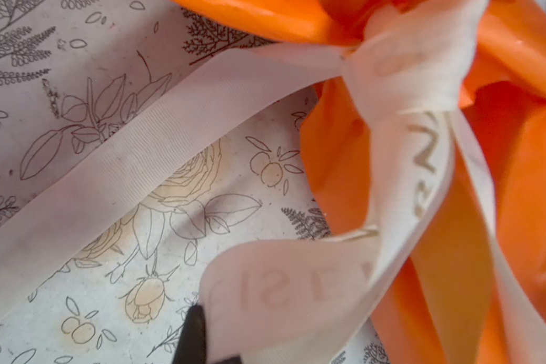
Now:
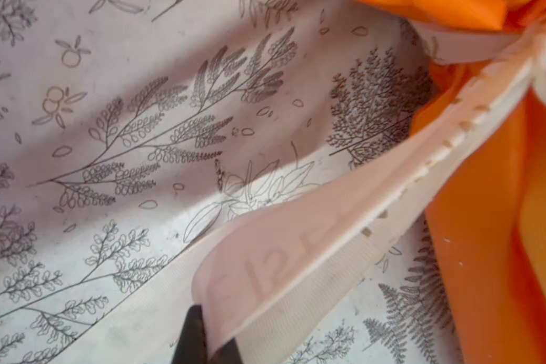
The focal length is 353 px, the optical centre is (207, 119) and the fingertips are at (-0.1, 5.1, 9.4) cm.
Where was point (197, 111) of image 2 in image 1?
[6, 24]
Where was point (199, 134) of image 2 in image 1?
[14, 50]
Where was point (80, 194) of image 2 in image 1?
out of view
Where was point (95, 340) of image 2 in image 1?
out of view
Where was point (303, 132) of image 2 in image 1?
[151, 39]
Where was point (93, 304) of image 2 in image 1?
out of view
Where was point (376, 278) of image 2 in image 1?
[277, 202]
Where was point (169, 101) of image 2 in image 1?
out of view
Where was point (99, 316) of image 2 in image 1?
out of view
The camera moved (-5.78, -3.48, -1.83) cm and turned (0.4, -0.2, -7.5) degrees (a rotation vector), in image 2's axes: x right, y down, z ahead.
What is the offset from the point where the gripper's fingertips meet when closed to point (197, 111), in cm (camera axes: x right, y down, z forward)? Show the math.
Same point in image 1: (6, 24)
Lens distortion: small
With the camera's turn undone = (6, 24) rotated by (-0.4, 0.2, 7.5) degrees = (22, 2)
Parallax in x = 22 - 197 = -175 px
Pixels from centre = 22 - 207 = -185 px
Depth = (focal length × move right - pixels from centre × move ahead) / parallax = (353 × (-5.78) - (-185) × (-1.83)) / (-175) = (-2040.34 - 338.55) / (-175) = -2378.89 / (-175) = 13.6 cm
Right of the camera = (x - centre x) × depth / focal length = (197 - 207) × 13.6 / 353 = -0.4 cm
Down from the camera = (y - centre y) × depth / focal length = (111 - 119) × 13.6 / 353 = -0.3 cm
Offset = (right, down, depth) - fingertips = (-0.4, -0.3, 13.6) - (-0.1, 5.1, 9.4) = (-0.3, -5.4, 4.2) cm
Between the fingers? no
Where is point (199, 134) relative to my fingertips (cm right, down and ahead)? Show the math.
Same point in image 1: (14, 50)
Lens distortion: small
With the camera's turn undone = (14, 50) rotated by (-0.4, 0.2, 7.5) degrees = (26, 28)
Parallax in x = 26 - 199 = -173 px
Pixels from centre = 26 - 207 = -181 px
Depth = (focal length × move right - pixels from centre × move ahead) / parallax = (353 × (-5.78) - (-181) × (-1.83)) / (-173) = (-2040.34 - 331.23) / (-173) = -2371.57 / (-173) = 13.7 cm
Right of the camera = (x - centre x) × depth / focal length = (199 - 207) × 13.7 / 353 = -0.3 cm
Down from the camera = (y - centre y) × depth / focal length = (134 - 119) × 13.7 / 353 = 0.6 cm
Offset = (right, down, depth) - fingertips = (-0.3, 0.6, 13.7) - (-0.1, 5.1, 9.4) = (-0.2, -4.5, 4.3) cm
Between the fingers? no
